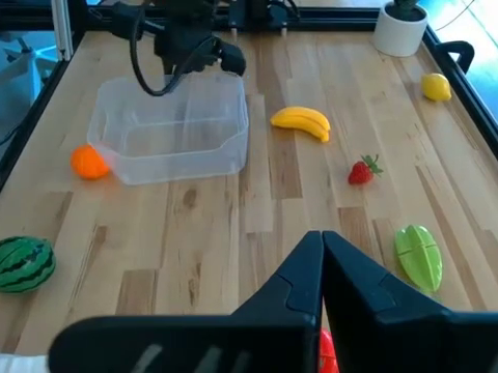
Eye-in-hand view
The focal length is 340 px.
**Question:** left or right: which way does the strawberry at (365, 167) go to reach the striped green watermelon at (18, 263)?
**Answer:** left

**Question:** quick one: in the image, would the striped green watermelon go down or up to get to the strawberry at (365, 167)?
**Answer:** up

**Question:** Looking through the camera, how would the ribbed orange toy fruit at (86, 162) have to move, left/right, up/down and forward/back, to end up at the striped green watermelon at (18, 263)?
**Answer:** left: 5 millimetres, down: 110 millimetres, back: 105 millimetres

